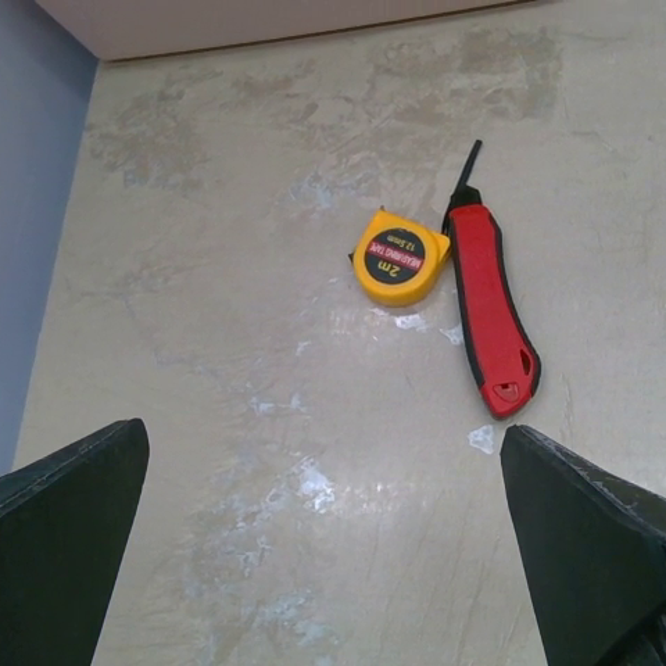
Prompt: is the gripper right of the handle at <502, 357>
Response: No

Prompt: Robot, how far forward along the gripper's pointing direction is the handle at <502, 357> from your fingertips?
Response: 14.9 cm

